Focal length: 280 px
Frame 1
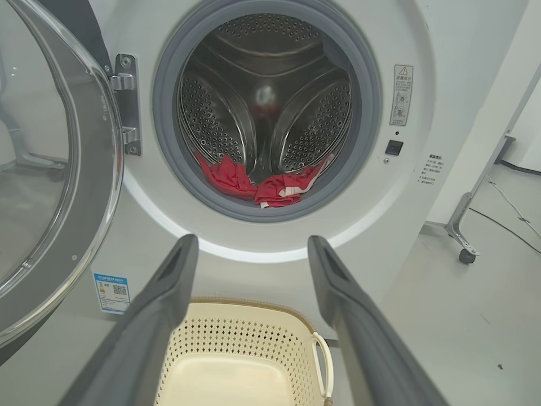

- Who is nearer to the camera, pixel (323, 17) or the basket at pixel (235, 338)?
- Closer: pixel (323, 17)
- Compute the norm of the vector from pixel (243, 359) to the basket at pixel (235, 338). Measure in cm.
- It's about 5.1 cm.
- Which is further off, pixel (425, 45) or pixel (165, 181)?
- Pixel (165, 181) is more distant.
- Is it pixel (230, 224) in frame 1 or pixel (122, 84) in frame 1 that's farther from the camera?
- Pixel (230, 224) in frame 1 is further.
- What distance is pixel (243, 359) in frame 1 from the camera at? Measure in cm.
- Pixel (243, 359) in frame 1 sits about 53.8 cm away.
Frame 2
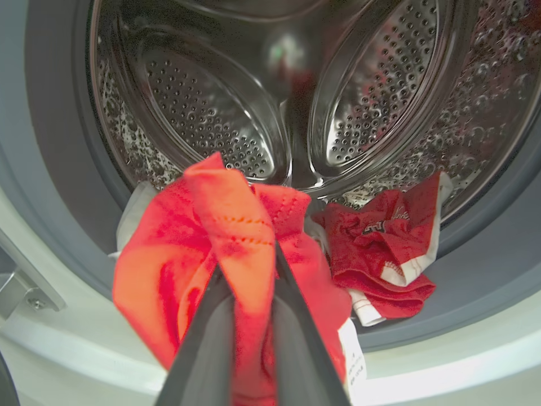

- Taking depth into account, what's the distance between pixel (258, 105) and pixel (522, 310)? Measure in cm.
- Best guess: 39.1 cm.
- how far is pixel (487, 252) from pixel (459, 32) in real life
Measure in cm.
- Roughly 34.4 cm in a straight line.
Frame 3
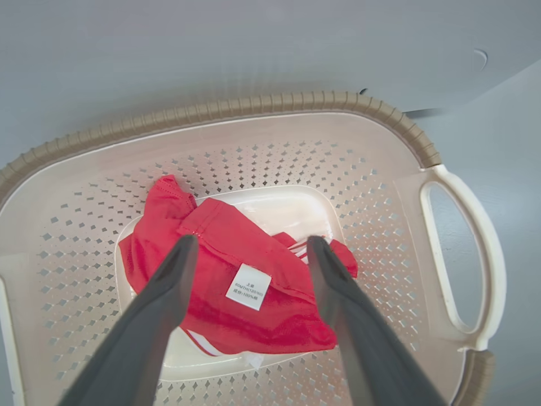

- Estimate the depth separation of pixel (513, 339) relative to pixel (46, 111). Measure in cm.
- Something like 23.1 cm.
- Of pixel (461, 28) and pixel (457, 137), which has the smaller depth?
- Going with pixel (461, 28).
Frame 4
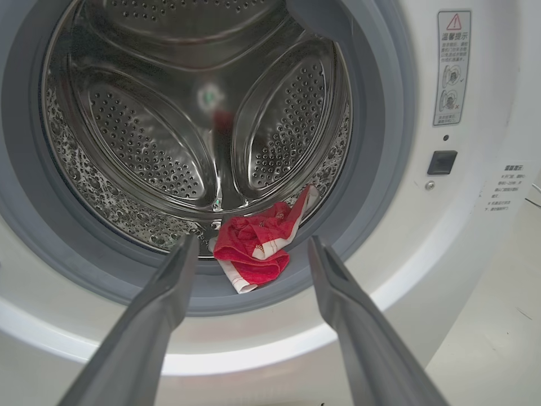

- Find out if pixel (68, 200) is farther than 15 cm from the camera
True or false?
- true
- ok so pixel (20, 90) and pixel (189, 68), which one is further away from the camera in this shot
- Pixel (189, 68) sits farther back.
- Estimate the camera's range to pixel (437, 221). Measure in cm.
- Around 24.9 cm.
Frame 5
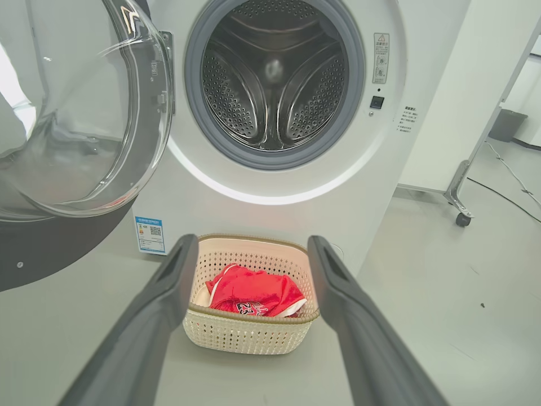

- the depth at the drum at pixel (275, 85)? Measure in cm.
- The depth is 83.9 cm.
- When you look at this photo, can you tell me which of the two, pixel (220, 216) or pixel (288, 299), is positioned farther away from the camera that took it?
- Pixel (220, 216) is farther.
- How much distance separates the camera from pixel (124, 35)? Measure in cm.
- Depth: 37.2 cm.
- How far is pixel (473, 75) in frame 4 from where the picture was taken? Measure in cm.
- Looks like 19.4 cm.
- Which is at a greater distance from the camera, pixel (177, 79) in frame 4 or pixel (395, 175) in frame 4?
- Looks like pixel (177, 79) in frame 4.
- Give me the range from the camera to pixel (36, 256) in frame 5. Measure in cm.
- That's 32.2 cm.
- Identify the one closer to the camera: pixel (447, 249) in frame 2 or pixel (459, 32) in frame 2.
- Pixel (447, 249) in frame 2, it seems.
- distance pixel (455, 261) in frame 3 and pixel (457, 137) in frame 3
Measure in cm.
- The distance is about 17.1 cm.
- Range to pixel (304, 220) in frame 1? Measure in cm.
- Somewhere near 47.7 cm.
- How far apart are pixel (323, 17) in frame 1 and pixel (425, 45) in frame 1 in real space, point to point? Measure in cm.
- 13.1 cm or so.
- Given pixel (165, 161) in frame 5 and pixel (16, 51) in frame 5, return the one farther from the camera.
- Pixel (165, 161) in frame 5 lies farther out.
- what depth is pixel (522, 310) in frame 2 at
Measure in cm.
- The camera is 18.2 cm from pixel (522, 310) in frame 2.
